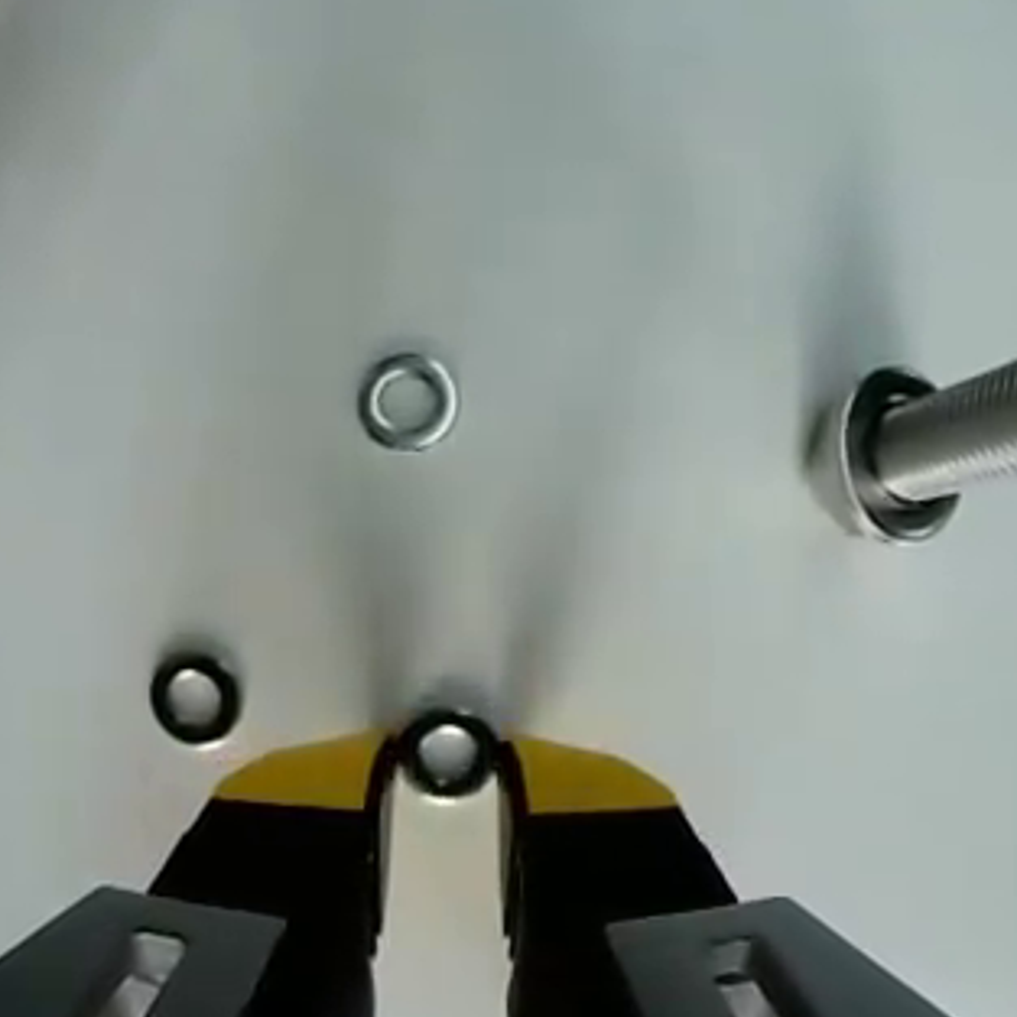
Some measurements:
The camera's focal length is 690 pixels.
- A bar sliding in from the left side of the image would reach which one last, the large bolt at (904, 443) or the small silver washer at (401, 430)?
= the large bolt
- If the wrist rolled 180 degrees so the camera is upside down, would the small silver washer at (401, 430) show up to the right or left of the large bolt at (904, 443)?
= right
